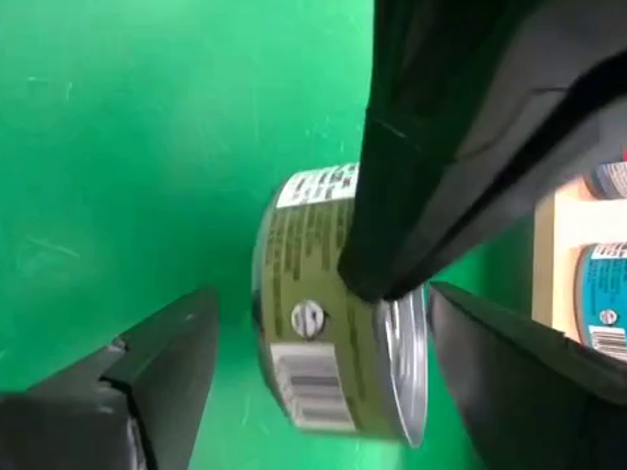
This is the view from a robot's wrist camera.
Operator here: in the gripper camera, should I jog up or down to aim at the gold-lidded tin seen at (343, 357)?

down

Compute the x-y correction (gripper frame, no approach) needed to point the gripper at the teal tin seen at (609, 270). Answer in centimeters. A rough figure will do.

18 to the right, then 6 down

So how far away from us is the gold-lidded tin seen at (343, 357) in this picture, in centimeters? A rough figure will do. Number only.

11

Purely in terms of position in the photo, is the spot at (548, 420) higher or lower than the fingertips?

lower

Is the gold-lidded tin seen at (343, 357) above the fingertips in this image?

no

